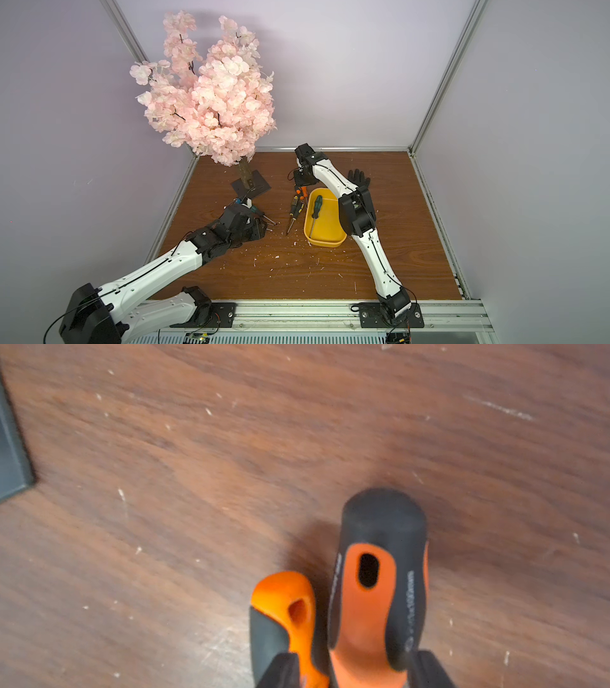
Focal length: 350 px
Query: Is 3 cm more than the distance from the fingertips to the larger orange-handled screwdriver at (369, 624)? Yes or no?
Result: Yes
